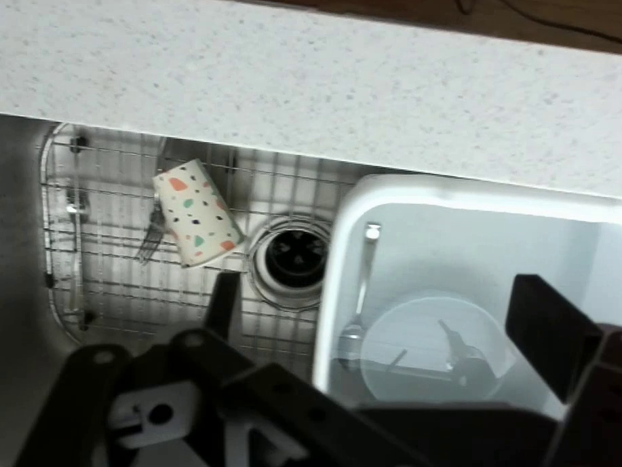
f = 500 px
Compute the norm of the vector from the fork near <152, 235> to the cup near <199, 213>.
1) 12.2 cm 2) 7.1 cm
1)
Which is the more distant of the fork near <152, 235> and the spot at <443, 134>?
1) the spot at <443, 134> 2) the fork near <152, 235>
2)
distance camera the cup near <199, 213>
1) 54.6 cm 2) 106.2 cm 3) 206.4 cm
1)
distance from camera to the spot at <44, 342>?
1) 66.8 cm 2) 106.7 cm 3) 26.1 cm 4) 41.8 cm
1)
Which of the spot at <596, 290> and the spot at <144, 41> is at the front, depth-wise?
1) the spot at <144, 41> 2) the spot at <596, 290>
1)
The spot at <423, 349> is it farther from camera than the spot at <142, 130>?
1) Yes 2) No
1)
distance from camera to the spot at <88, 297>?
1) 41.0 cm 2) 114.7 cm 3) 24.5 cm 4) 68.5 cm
4)
